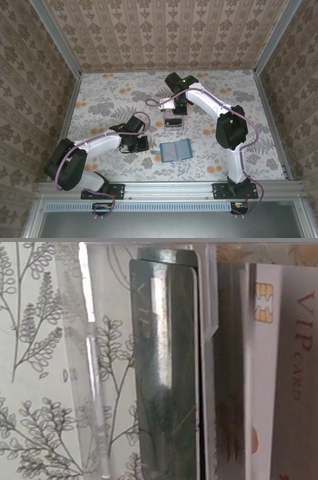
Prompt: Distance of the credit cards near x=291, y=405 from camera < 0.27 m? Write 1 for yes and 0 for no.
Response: 1

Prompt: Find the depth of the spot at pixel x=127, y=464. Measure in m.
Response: 0.194 m

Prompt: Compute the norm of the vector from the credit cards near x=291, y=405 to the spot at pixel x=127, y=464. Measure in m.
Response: 0.090 m

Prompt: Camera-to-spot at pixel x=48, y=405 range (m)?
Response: 0.189 m

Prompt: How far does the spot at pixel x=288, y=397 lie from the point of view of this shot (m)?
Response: 0.126 m

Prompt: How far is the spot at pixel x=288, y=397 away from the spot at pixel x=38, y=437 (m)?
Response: 0.109 m

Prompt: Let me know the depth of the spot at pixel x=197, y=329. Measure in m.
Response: 0.123 m

